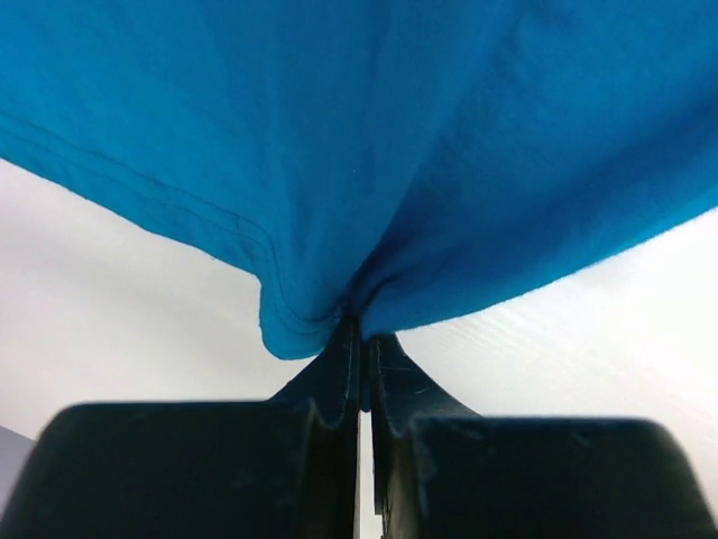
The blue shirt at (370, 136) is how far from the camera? ~12.0 centimeters
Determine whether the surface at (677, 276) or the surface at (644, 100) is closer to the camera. the surface at (644, 100)
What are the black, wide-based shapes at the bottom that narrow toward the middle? They are the two fingers of the gripper.
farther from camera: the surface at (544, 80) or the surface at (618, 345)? the surface at (618, 345)
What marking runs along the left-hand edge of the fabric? A stitched hem line
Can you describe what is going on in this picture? A black two-fingered gripper is pinching the edge of a piece of blue fabric, which bunches into folds where it is held. The fabric fills the upper part of the view, with a plain white surface beneath it.
